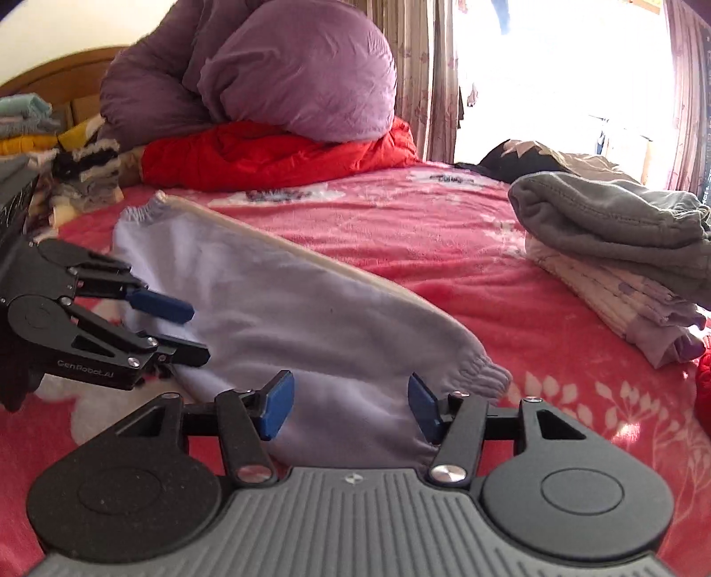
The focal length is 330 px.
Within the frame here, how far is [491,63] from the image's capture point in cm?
230.8

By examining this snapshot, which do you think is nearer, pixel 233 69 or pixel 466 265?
pixel 466 265

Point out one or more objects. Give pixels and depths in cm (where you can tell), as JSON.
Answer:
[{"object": "big purple duvet", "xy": [285, 76], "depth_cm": 50.0}, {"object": "wooden headboard", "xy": [67, 62]}, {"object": "pink-red bedspread", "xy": [445, 249], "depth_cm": 35.4}, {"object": "red padded quilt", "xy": [276, 153], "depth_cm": 59.8}, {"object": "very bright window", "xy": [556, 67]}]

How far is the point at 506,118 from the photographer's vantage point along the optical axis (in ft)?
8.38

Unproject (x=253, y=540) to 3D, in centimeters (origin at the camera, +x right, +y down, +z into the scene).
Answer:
(-1.5, 3.8, 4.0)

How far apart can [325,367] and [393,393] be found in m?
0.04

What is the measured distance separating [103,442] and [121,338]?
0.429 feet

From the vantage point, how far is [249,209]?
458mm

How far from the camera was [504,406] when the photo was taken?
0.577 feet

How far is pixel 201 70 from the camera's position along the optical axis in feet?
1.75

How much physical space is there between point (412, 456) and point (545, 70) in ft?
11.16

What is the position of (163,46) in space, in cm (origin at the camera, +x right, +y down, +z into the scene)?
(-49.4, -66.5, 56.8)

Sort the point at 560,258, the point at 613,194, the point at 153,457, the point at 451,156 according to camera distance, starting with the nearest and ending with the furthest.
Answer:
the point at 153,457
the point at 613,194
the point at 560,258
the point at 451,156

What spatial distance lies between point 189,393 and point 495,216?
496 millimetres

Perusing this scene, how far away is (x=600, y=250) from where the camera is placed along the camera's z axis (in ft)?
0.77

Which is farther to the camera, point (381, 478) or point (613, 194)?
point (613, 194)

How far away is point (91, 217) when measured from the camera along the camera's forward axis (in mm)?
496

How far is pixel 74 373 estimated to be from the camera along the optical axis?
0.404 ft
